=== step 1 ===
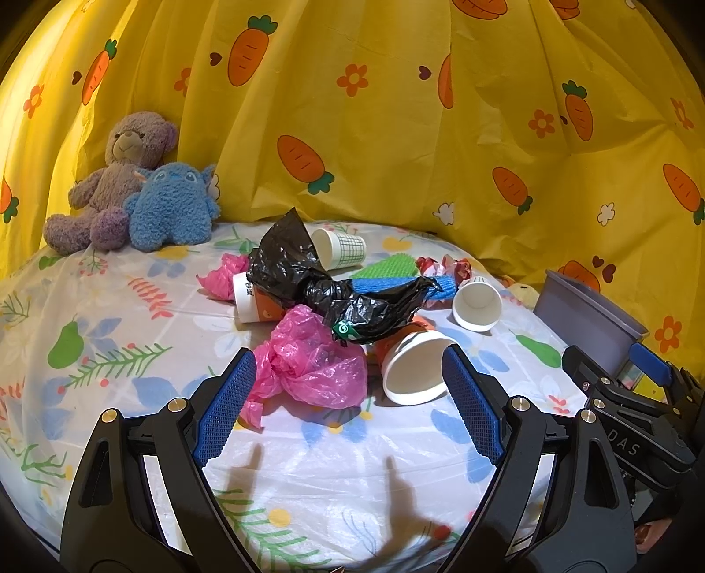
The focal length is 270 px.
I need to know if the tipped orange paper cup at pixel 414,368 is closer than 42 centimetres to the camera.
yes
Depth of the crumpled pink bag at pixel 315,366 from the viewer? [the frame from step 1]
About 18.0 centimetres from the camera.
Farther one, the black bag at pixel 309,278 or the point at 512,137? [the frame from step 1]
That's the point at 512,137.
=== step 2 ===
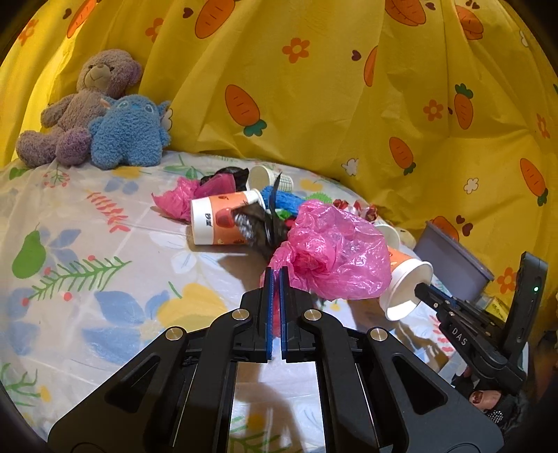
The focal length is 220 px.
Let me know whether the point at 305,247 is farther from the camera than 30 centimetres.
no
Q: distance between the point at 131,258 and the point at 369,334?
roughly 22.5 centimetres
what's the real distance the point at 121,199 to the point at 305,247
The distance is about 29.3 centimetres.
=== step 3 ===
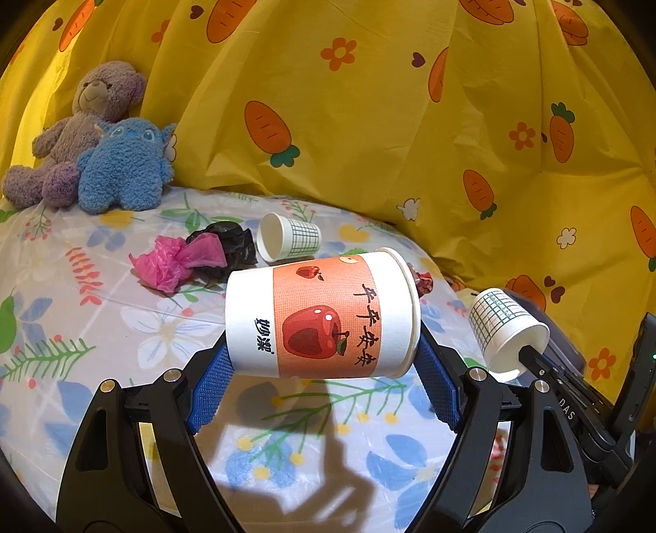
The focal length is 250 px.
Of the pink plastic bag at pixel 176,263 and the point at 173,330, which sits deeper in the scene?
The pink plastic bag at pixel 176,263.
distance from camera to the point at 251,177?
49.7 centimetres from the camera.
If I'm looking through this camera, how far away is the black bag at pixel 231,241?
Depth: 24.8 centimetres.
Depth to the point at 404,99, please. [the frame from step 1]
The depth is 44.8 centimetres.
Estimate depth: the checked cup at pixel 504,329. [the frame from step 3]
About 16.0 centimetres from the camera.
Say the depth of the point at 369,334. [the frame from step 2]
Estimated at 6.3 centimetres.
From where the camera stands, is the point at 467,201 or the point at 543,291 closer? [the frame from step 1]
The point at 543,291 is nearer the lens.
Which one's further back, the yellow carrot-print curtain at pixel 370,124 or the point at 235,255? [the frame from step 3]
Probably the yellow carrot-print curtain at pixel 370,124.
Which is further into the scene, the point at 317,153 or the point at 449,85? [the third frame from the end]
The point at 317,153 is further away.
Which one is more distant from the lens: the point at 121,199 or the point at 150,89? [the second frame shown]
I'd go with the point at 150,89.
